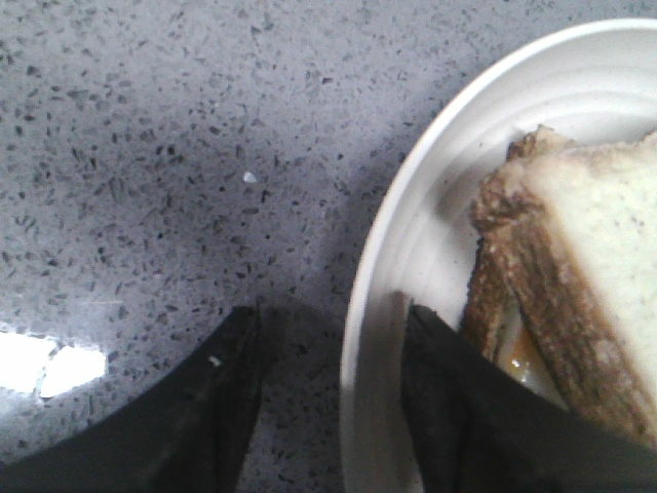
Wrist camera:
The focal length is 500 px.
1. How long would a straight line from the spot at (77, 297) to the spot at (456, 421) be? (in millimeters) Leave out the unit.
86
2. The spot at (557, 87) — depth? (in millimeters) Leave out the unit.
144
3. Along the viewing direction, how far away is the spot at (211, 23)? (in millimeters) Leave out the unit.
131
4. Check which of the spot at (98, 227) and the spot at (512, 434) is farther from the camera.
spot at (98, 227)
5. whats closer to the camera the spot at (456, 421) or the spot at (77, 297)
spot at (456, 421)
